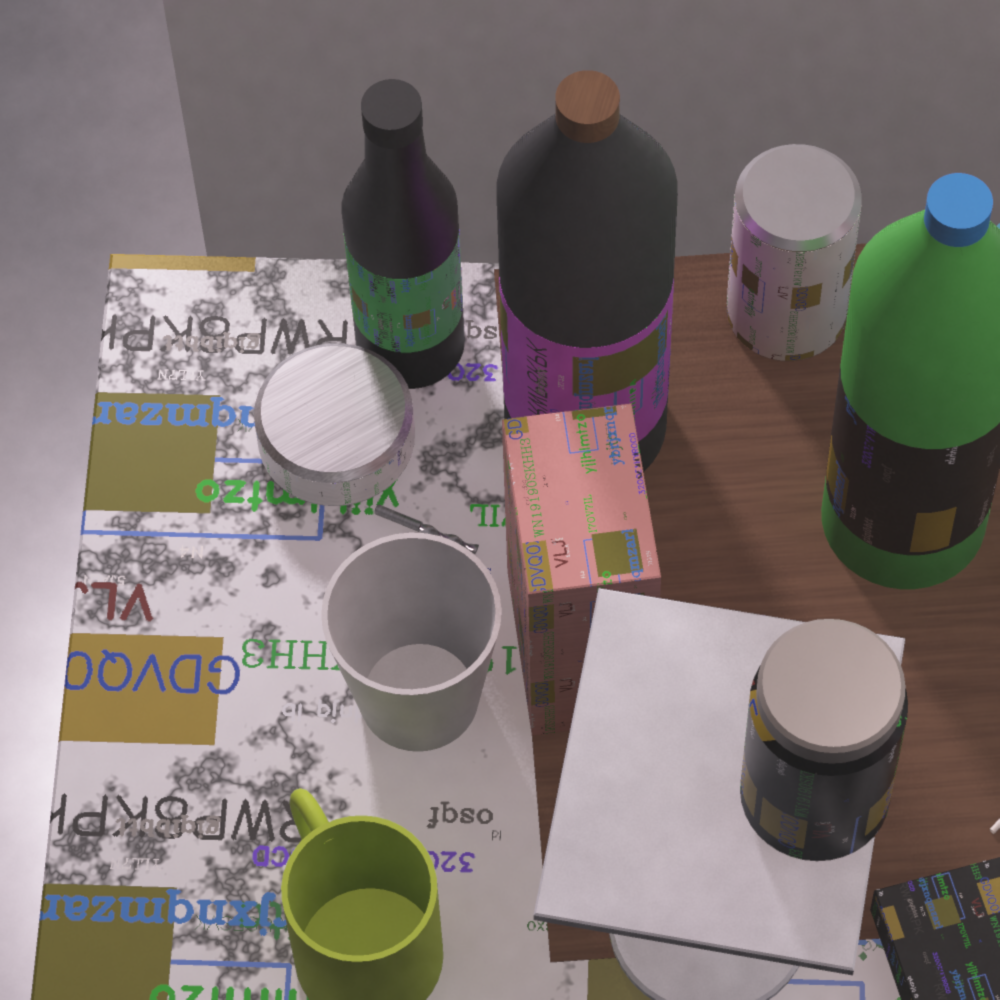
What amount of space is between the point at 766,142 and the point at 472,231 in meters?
0.232

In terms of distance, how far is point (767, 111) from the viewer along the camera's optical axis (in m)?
2.332

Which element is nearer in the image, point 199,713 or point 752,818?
point 752,818

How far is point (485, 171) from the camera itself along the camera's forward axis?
240.9 cm

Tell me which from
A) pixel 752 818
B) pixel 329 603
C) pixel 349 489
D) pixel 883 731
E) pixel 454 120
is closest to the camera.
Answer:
pixel 883 731

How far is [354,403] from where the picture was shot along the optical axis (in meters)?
1.893

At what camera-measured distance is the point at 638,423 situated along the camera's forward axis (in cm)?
185.5

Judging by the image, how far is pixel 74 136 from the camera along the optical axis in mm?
3046

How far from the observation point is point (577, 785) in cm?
162.0

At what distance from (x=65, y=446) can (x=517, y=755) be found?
3.754 feet

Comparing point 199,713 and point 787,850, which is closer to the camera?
point 787,850

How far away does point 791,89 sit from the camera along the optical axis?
7.572ft

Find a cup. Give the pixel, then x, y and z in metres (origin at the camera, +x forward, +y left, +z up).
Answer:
(413,636), at (1.854, 0.045, -0.071)

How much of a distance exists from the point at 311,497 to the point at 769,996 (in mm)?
365

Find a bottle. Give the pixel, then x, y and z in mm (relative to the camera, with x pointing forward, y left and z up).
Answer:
(919, 394), at (1692, -200, 50)

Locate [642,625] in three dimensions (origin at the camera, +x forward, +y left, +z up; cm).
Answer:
(165.7, -6.6, -5.9)

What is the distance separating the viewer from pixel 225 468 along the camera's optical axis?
1.916 metres

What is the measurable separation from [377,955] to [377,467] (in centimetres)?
30.2

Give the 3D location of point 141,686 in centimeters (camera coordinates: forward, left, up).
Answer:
(185.6, 18.7, -9.7)
